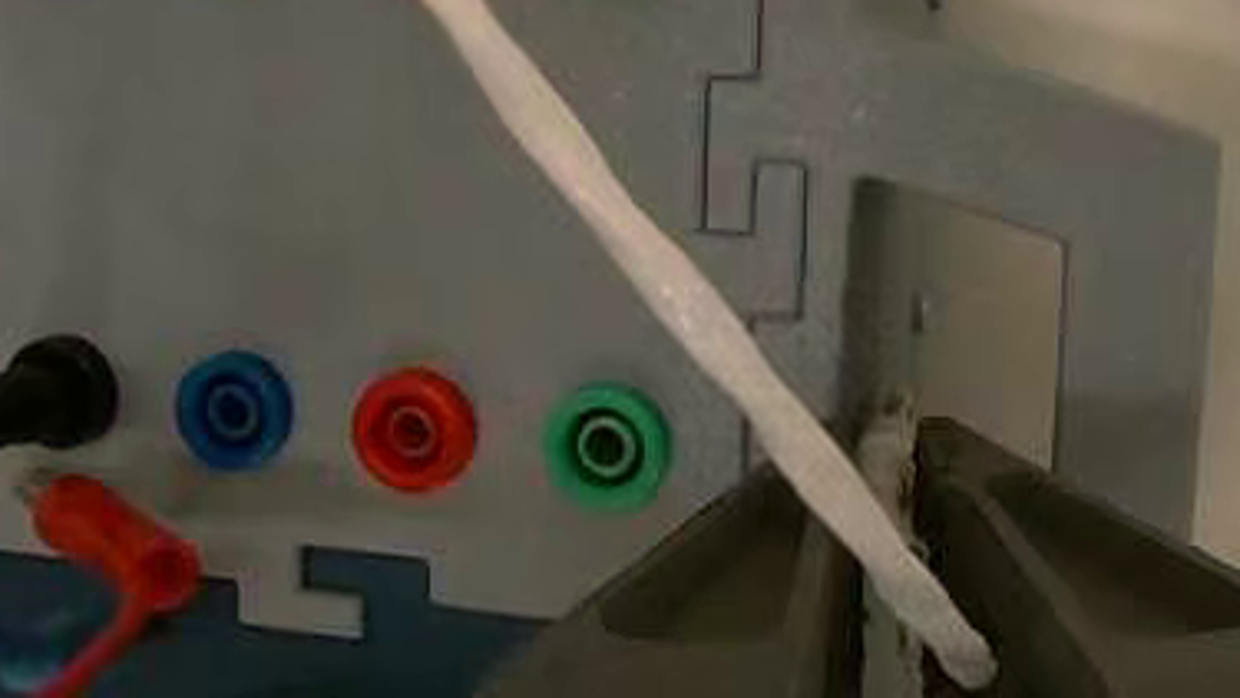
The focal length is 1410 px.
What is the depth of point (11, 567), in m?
0.17
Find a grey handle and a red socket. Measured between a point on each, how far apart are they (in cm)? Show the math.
Grey handle: at (1139, 229), depth ≈ 13.9 cm
Red socket: at (414, 435), depth ≈ 15.8 cm
Offset in the image plane ≈ 8.0 cm
Depth offset = 15.8 - 13.9 = 1.9 cm
Distance = √(offset in the image plane² + depth offset²) = √(8.0² + 1.9²) = 8.2 cm
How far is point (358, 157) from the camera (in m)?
0.15
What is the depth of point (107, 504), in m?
0.15
